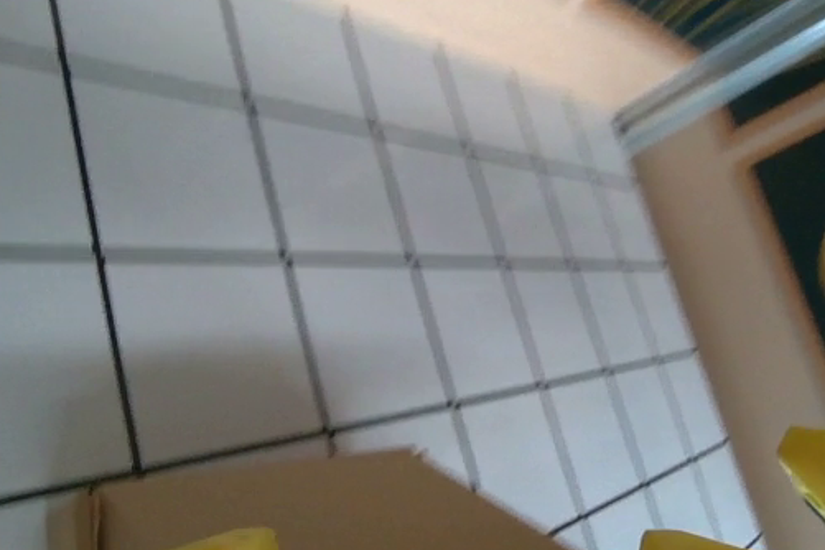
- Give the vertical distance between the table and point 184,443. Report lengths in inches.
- 0.0 inches
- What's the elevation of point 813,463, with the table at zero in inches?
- 7.9 inches
